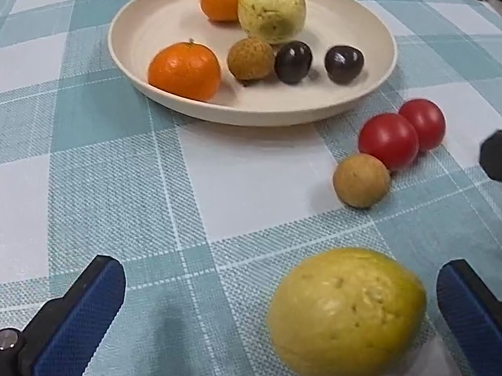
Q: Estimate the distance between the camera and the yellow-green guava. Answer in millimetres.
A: Roughly 230 millimeters
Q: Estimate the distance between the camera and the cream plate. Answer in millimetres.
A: Roughly 279 millimeters
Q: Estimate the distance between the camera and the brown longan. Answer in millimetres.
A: Roughly 164 millimeters
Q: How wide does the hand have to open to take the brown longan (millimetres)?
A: Roughly 26 millimeters
